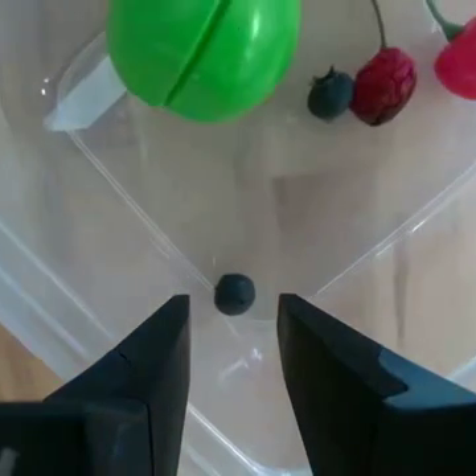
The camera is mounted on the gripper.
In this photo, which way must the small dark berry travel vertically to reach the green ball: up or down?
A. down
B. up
B.
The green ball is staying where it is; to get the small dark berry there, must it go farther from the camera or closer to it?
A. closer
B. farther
A.
